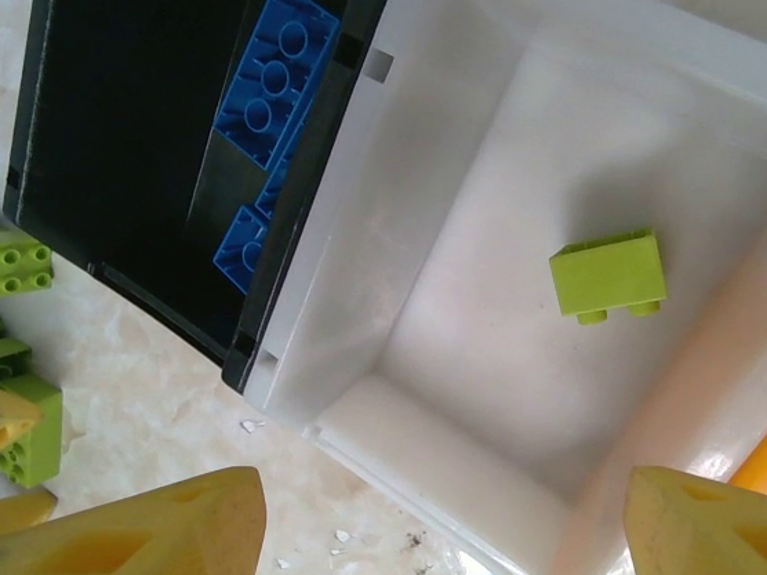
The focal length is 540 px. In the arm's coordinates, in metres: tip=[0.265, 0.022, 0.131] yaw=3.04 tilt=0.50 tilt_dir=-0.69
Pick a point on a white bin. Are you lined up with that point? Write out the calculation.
White bin: pixel (455, 469)
Where the gripper would land: (575, 330)
Error right in the picture ≈ -0.040 m
Error up in the picture ≈ -0.053 m
Picture right, in the arm's axes = (cos(yaw), sin(yaw)) = (cos(3.04), sin(3.04)) = (-0.995, 0.101)
Picture up, in the arm's axes = (-sin(yaw), cos(yaw)) = (-0.101, -0.995)
Move = error right × picture right + error up × picture up = -0.040 × (-0.995, 0.101) + (-0.053) × (-0.101, -0.995) = (0.045, 0.049) m
Target = tip + move = (0.265, 0.022) + (0.045, 0.049) = (0.310, 0.071) m
Distance to move = √(0.045² + 0.049²) = 0.067 m
Lined up (within 0.02 m)? 0.067 ≥ 0.02, so no
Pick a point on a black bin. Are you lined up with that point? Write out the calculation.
Black bin: pixel (126, 117)
Where the gripper would land: (575, 330)
Error right in the picture ≈ -0.161 m
Error up in the picture ≈ 0.080 m
Picture right, in the arm's axes = (cos(yaw), sin(yaw)) = (cos(3.04), sin(3.04)) = (-0.995, 0.101)
Picture up, in the arm's axes = (-sin(yaw), cos(yaw)) = (-0.101, -0.995)
Move = error right × picture right + error up × picture up = -0.161 × (-0.995, 0.101) + 0.080 × (-0.101, -0.995) = (0.152, -0.096) m
Target = tip + move = (0.265, 0.022) + (0.152, -0.096) = (0.417, -0.074) m
Distance to move = √(0.152² + (-0.096)²) = 0.180 m
Lined up (within 0.02 m)? 0.180 ≥ 0.02, so no
